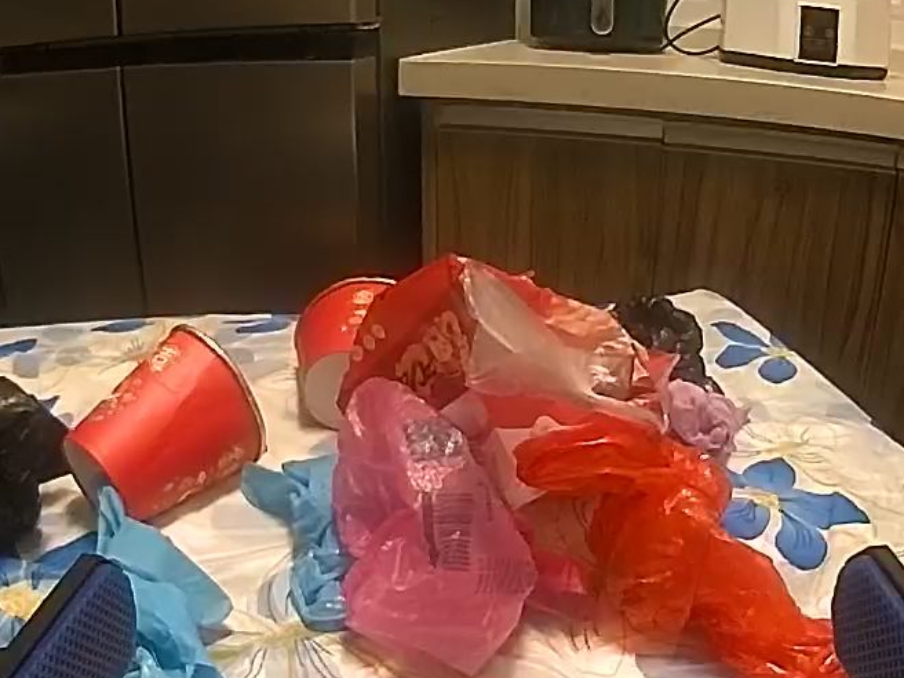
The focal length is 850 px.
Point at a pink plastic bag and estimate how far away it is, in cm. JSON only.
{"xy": [441, 575], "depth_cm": 26.7}
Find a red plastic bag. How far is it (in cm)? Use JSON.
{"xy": [671, 569], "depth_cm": 30.5}
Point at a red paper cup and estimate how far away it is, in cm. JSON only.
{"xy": [181, 426], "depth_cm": 37.7}
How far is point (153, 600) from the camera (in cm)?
27.6
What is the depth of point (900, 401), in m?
1.039
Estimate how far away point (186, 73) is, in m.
1.030
